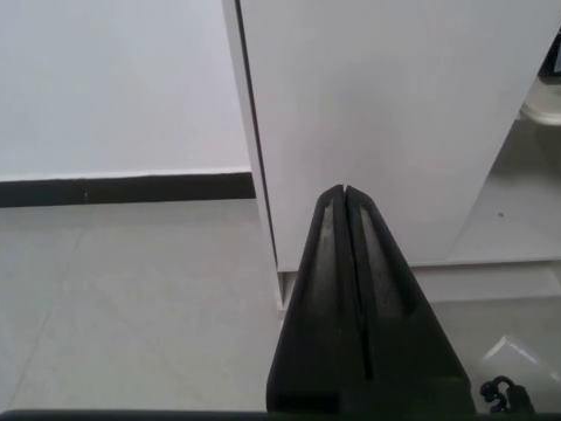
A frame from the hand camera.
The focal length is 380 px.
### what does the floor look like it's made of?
pale, shiny tile

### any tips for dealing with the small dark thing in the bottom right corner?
move in slowly and get a fuller view of it before gripping, since it's partly cut off by the frame.

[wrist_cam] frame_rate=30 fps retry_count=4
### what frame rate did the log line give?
the log gives a frame rate of 30 fps.

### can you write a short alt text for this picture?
a black gripper points toward the base of a white panel standing on a light floor.

### From where this photo was taken, how far away is the spot @ x=560, y=104?
352 mm.

### dist the spot @ x=560, y=104 to the spot at x=376, y=125?
204 mm.

